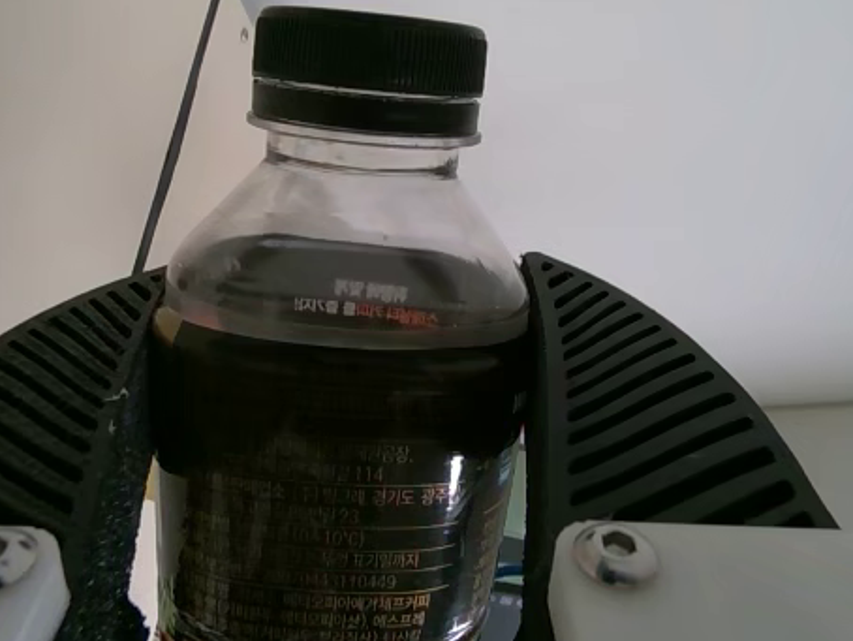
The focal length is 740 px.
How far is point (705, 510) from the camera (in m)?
0.08
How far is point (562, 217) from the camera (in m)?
1.01
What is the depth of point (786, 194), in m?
0.86
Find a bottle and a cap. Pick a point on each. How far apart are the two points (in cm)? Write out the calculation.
Bottle: pixel (342, 312), depth: about 9.7 cm
Cap: pixel (386, 74), depth: about 10.2 cm
Difference across the image: about 3.3 cm
Depth difference = 10.2 - 9.7 = 0.5 cm
Straight-line distance = sqrt(difference across the image^2 + depth difference^2) = sqrt(3.3^2 + 0.5^2) = 3.3 cm
